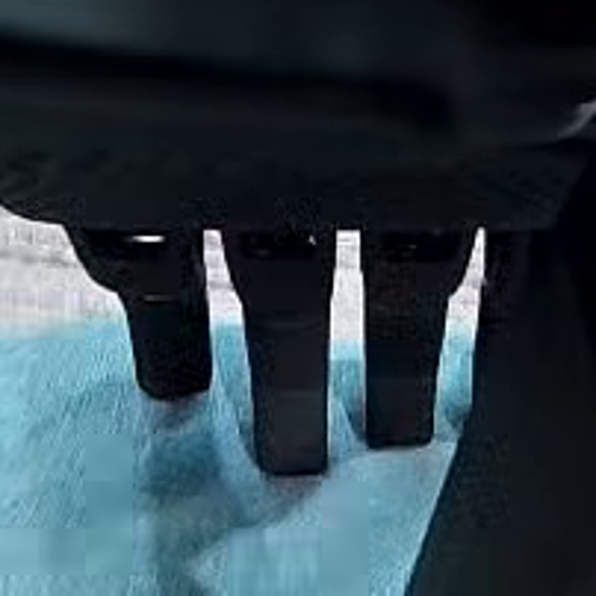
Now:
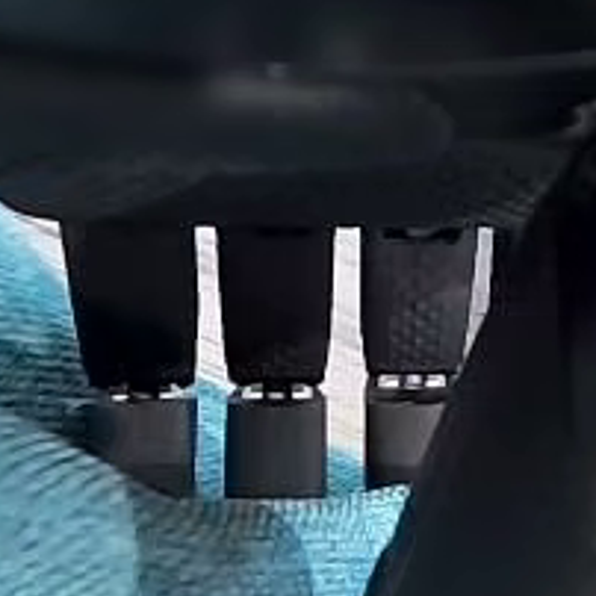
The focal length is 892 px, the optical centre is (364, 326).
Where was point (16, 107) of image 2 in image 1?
on the gripper
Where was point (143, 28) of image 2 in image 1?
on the gripper
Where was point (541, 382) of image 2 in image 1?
on the gripper
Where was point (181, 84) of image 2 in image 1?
on the gripper
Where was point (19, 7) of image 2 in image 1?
on the gripper
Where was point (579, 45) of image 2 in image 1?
on the gripper
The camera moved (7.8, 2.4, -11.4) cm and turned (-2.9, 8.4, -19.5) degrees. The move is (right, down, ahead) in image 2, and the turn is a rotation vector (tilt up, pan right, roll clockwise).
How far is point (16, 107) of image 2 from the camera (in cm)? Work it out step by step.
In image 1: it moves with the camera, so can't triangulate
Estimated depth ≈ 6.7 cm
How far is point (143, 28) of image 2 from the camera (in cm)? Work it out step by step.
In image 1: it moves with the camera, so can't triangulate
Estimated depth ≈ 5.7 cm
